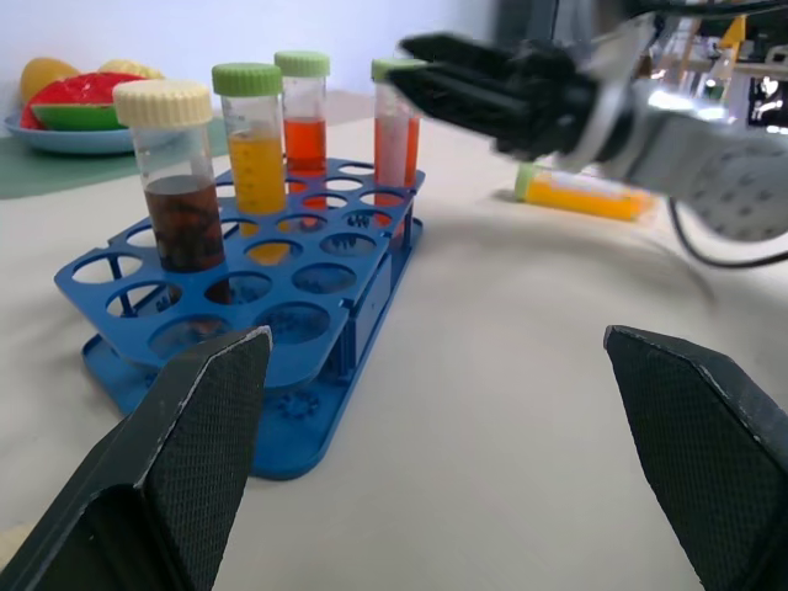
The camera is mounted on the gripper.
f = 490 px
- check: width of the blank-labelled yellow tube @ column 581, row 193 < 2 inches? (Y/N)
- Y
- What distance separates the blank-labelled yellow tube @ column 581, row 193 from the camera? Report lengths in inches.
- 16.7 inches
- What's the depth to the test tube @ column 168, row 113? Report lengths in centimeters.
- 18.0 centimeters
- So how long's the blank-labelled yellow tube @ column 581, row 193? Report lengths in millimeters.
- 115 millimeters
